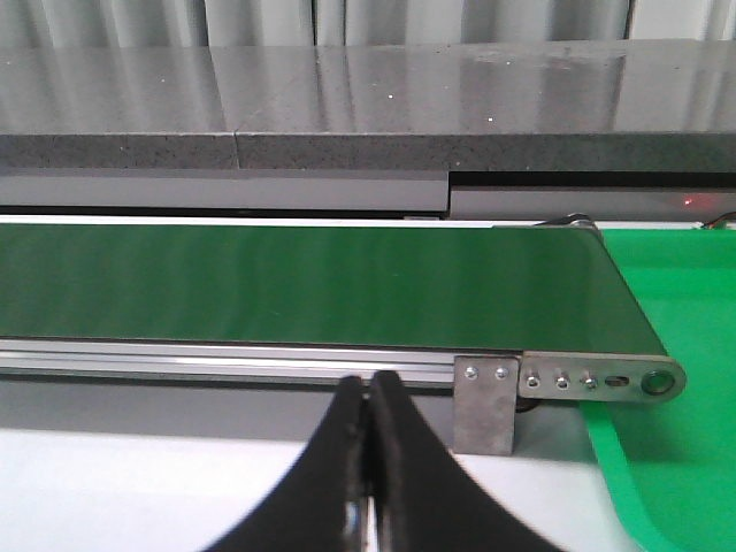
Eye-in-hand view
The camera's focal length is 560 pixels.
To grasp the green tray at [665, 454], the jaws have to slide right.
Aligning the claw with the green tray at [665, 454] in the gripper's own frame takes 166 millimeters to the right and 144 millimeters down.
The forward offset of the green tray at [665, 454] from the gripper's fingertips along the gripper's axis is 167 millimeters.
